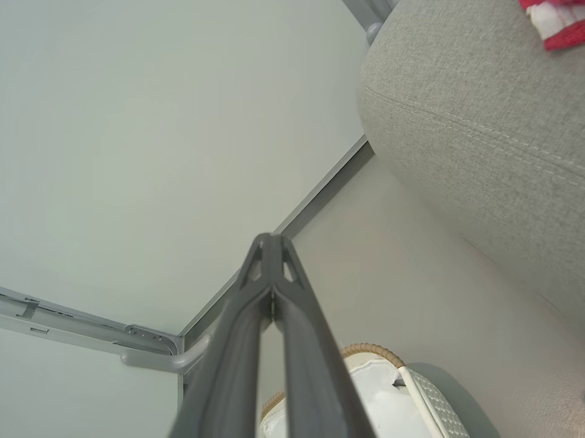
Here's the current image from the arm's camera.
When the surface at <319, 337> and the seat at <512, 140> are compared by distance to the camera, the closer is the surface at <319, 337>.
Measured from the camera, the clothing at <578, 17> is 15.4cm away.
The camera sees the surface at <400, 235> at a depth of 60.2cm.
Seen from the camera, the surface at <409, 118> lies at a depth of 27.7cm.
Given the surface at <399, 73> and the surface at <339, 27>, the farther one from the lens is the surface at <339, 27>.
